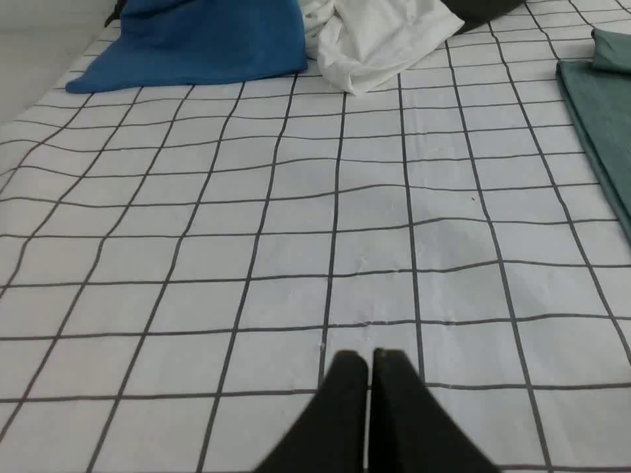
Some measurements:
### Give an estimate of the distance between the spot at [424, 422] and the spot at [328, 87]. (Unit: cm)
47.4 cm

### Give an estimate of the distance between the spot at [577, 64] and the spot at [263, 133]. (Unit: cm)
27.1 cm

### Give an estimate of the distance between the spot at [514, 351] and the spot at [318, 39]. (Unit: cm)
36.9 cm

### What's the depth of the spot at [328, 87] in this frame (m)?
0.532 m

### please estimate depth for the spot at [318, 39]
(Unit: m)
0.546 m

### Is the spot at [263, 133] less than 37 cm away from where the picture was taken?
nope

